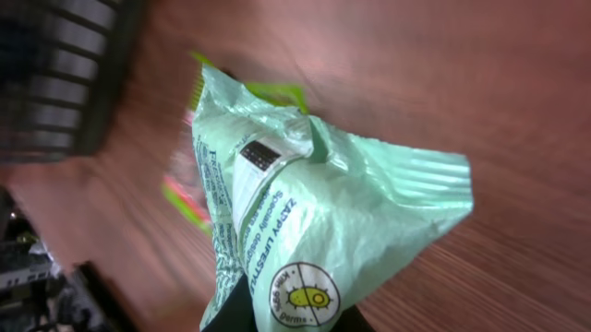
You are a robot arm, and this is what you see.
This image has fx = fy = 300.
- What depth does the camera see the spot at (x=151, y=253) at (millimeters)? A rough figure will do.
- The camera is 365 mm from the spot at (x=151, y=253).
- Tell me the distance from the viewpoint to the spot at (x=130, y=145). (in millimeters) A rough figure will do.
- Roughly 407 mm.
- I want to know how far the spot at (x=130, y=145) is from the spot at (x=35, y=30). (in millimeters) A rough figure will do.
- 160 mm or so.
- How much farther than the spot at (x=246, y=152) is the spot at (x=35, y=30) from the camera (millimeters)? A rough figure will do.
- It's 252 mm deeper.
- Seen from the camera, which is farther off, the spot at (x=574, y=218) or the spot at (x=387, y=227)?
- My answer is the spot at (x=574, y=218).
